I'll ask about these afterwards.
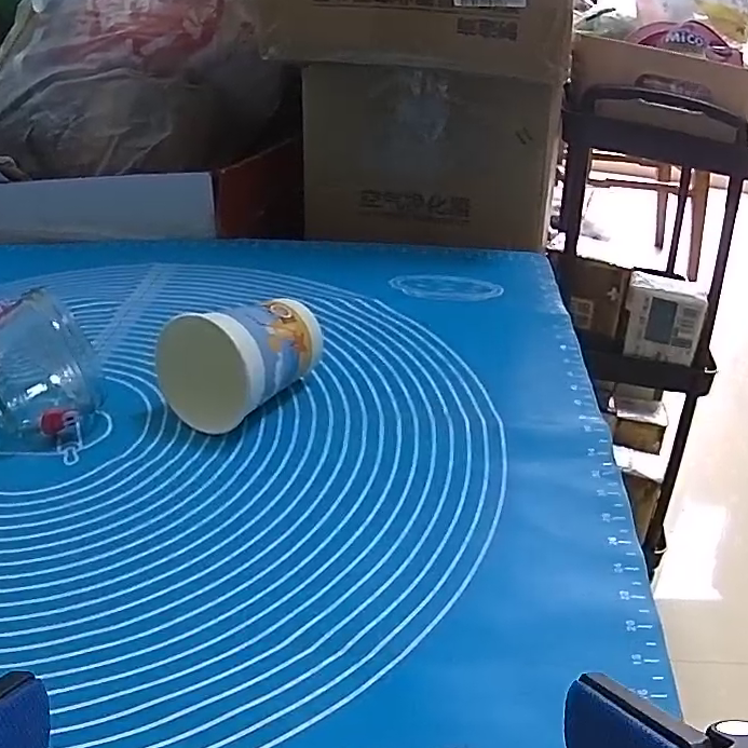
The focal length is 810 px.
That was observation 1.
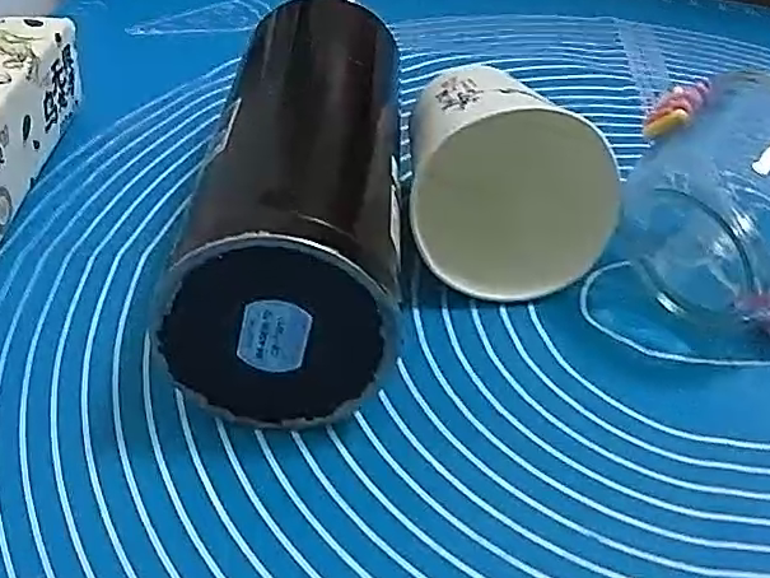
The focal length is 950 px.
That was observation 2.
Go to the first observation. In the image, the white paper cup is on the left.
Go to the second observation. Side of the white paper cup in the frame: right.
